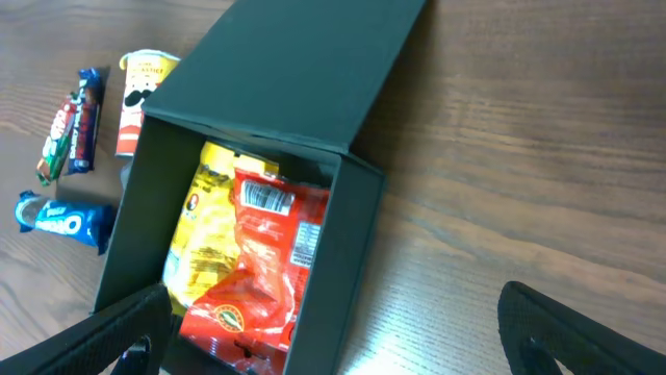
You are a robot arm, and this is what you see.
(1) What movement along the gripper's own three axes takes its tips to the box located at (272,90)?
Solution: 0.04 m to the left, 0.03 m up and 0.18 m forward, relative to the hand.
